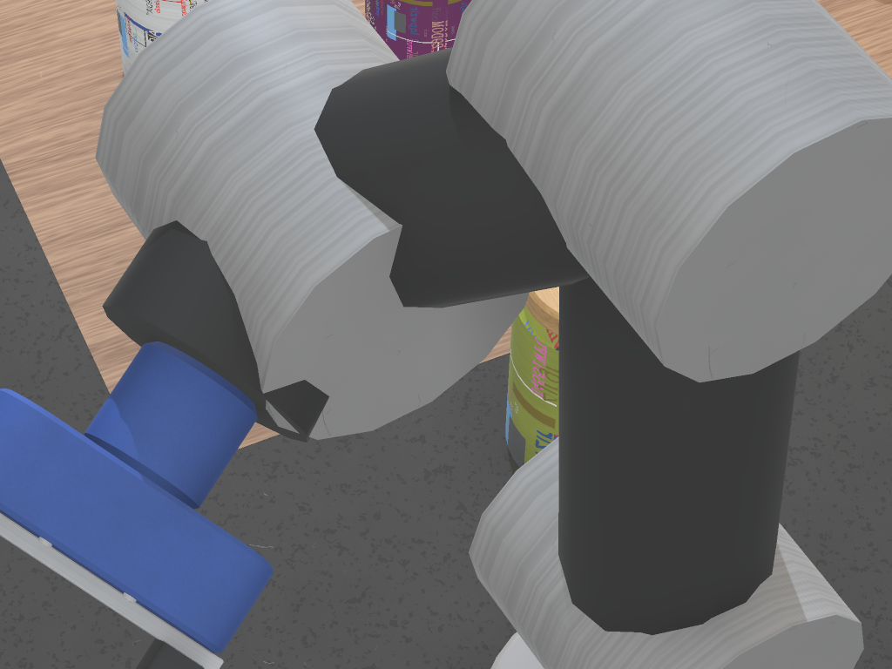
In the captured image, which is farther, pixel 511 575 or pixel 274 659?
pixel 274 659

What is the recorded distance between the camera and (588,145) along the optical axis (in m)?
0.864

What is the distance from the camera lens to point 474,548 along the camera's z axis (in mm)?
1156

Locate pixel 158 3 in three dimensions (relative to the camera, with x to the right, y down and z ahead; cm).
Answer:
(-14.0, -16.1, 140.5)

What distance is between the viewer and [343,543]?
1322 millimetres

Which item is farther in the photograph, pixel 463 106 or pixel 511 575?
pixel 511 575

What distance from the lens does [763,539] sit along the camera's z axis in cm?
106.2

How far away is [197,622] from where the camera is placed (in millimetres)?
962

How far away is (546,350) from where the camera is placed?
1.255 metres

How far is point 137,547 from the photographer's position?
37.65 inches

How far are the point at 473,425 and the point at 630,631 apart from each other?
0.285 meters

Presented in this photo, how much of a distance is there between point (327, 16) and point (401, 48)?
46.0 cm

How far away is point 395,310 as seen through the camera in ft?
3.160

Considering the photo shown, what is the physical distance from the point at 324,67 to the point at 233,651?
396 millimetres

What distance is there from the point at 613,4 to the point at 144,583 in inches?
9.93

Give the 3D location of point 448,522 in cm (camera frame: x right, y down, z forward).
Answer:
(0.1, 8.7, 133.0)

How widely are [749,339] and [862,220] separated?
0.168ft

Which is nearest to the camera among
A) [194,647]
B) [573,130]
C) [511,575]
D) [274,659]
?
[573,130]

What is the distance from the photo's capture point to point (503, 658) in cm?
124.7

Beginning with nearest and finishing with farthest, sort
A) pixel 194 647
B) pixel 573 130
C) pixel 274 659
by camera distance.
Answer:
pixel 573 130, pixel 194 647, pixel 274 659

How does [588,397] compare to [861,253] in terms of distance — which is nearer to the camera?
[861,253]

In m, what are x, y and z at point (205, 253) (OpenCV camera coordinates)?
(-0.080, -0.027, 0.958)

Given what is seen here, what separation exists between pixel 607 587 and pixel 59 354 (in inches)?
15.93
